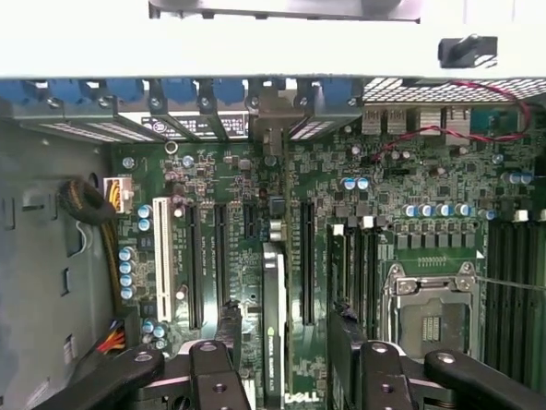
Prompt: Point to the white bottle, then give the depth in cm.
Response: I can't answer that: there isn't a white bottle in the photo.

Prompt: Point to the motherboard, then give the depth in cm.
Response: [344, 221], 26.7 cm

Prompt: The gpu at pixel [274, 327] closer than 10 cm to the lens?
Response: No

